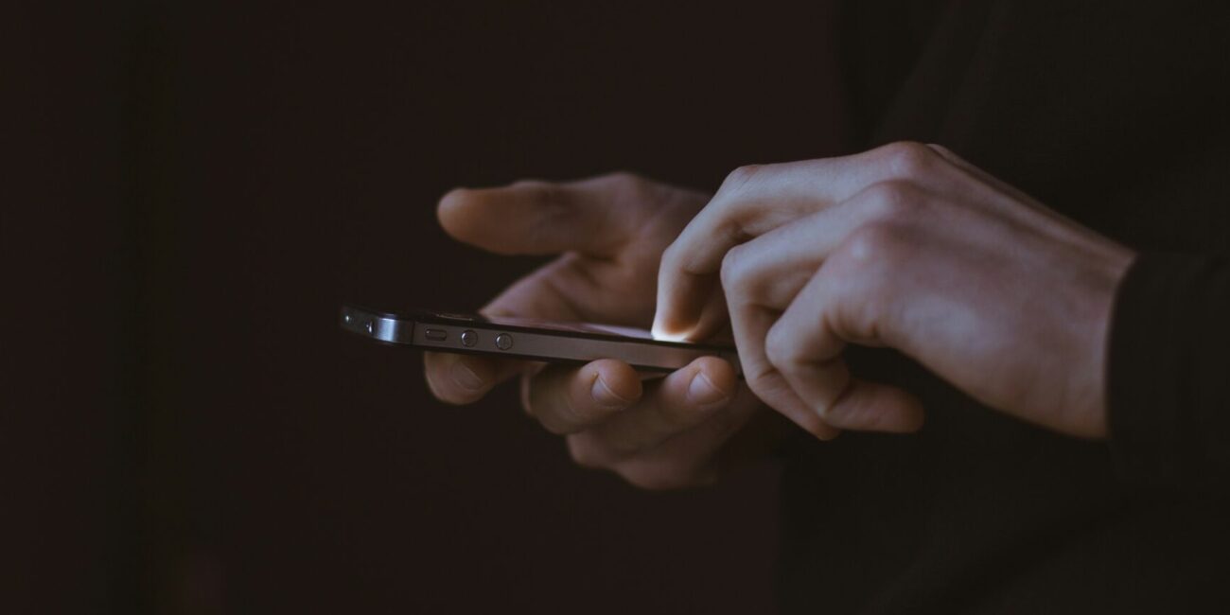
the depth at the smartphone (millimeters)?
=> Depth: 408 mm.
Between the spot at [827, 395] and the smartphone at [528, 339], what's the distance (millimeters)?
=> My estimate is 89 mm.
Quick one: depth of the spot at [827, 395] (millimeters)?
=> Roughly 366 mm from the viewpoint.
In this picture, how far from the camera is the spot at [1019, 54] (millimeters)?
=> Roughly 388 mm from the viewpoint.
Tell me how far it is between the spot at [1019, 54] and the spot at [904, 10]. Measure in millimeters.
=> Approximately 105 mm.
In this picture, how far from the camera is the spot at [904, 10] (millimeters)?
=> Looks like 487 mm.
